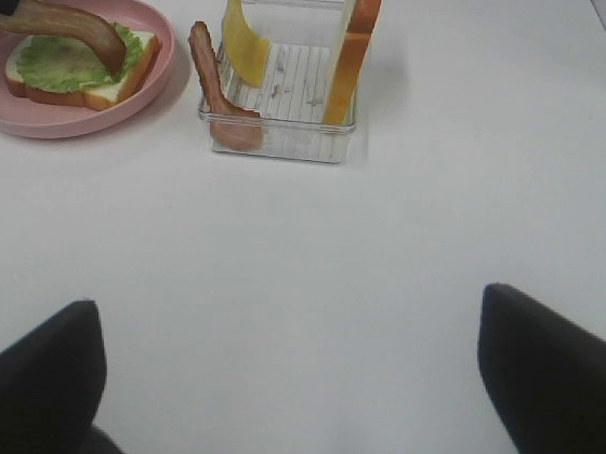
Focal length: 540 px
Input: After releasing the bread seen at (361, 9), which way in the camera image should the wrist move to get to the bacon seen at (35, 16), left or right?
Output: Left
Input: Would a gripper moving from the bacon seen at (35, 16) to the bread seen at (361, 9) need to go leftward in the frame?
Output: No
